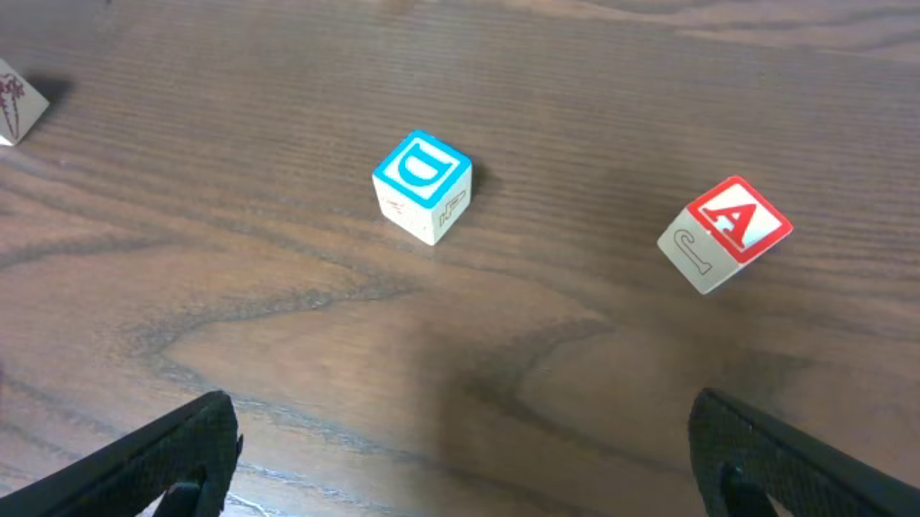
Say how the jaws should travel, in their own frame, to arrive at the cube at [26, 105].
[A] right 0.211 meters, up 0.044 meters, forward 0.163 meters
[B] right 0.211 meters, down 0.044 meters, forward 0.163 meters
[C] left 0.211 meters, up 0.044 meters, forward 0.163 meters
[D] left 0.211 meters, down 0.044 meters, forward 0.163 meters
[C] left 0.211 meters, up 0.044 meters, forward 0.163 meters

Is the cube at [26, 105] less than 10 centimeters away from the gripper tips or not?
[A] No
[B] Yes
[A] No

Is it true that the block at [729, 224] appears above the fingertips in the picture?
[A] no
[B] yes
[B] yes

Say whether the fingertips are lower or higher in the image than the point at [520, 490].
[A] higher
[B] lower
[A] higher

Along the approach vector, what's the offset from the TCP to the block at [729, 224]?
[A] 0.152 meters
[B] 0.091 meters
[B] 0.091 meters

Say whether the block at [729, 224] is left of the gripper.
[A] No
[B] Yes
[A] No

